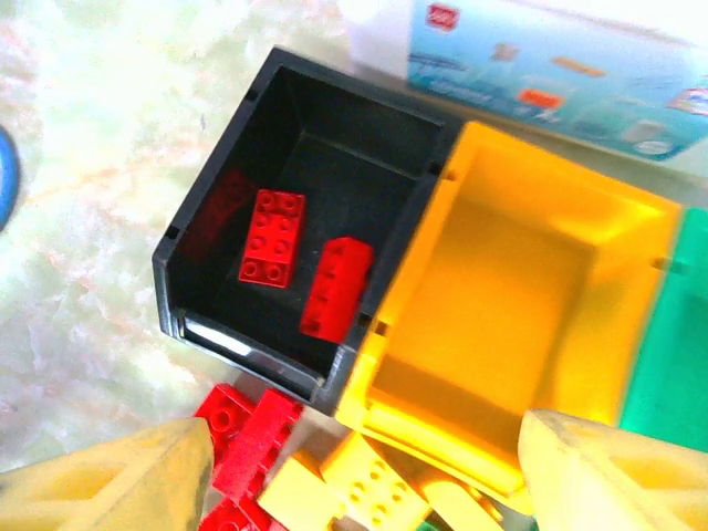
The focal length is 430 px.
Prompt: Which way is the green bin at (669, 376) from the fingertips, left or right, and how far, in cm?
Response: Around 14.7 centimetres right.

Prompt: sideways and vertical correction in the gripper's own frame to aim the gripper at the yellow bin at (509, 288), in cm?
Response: Shift 10.0 centimetres right and 6.2 centimetres down.

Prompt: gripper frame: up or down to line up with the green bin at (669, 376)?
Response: It's down.

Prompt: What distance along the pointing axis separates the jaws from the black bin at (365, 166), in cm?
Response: That'd be 24.5 centimetres.

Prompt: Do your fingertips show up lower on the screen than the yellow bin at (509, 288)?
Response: Yes.

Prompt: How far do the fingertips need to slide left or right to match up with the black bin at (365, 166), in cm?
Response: 0.4 centimetres right, more or less.

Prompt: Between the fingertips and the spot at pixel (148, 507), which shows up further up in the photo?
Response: The fingertips are further up in the photo.

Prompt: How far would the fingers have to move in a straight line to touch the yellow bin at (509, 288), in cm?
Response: I'd put it at 22.0 centimetres.

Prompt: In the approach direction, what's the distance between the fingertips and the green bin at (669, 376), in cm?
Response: Around 9.3 centimetres forward.

